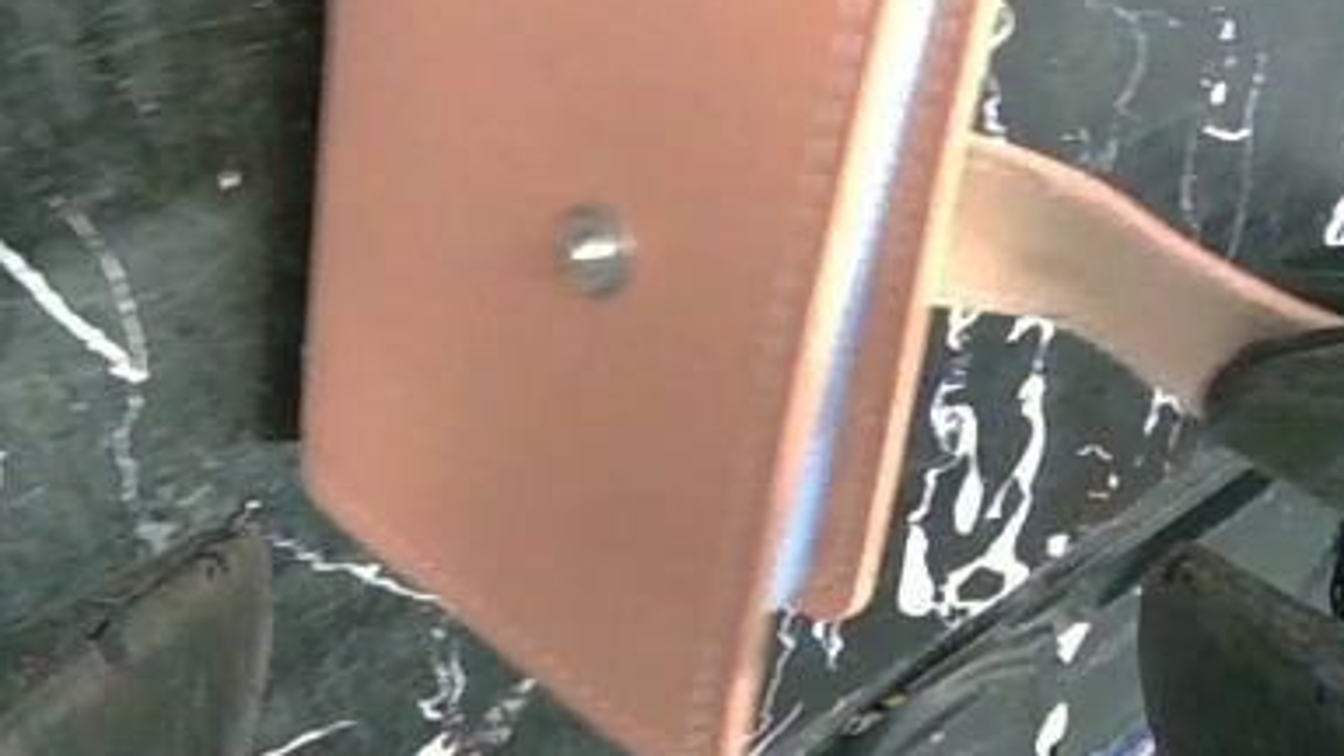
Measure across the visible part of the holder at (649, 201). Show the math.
Actual size: about 9.5 cm
Opposite edges: (318, 171), (1170, 230)
Apparent size = sqrt((1170 - 318)^2 + (230 - 171)^2) = 854 px
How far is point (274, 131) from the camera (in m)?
0.179
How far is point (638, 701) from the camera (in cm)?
15.8
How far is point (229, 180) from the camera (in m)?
0.178
